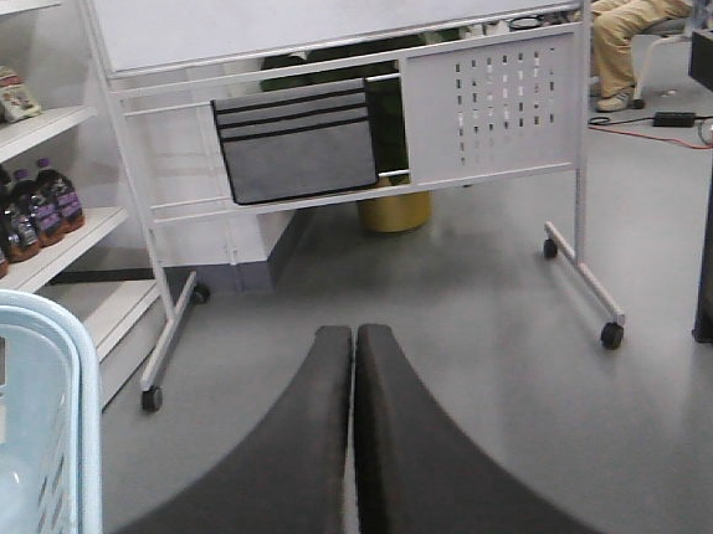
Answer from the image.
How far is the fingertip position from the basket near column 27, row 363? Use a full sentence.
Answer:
Measured at the fingertips, my distance to the basket near column 27, row 363 is 10.5 inches.
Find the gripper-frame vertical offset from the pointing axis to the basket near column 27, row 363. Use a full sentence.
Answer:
For the arm to point straight at the basket near column 27, row 363, its up/down shift in the tool frame is 4.5 inches down.
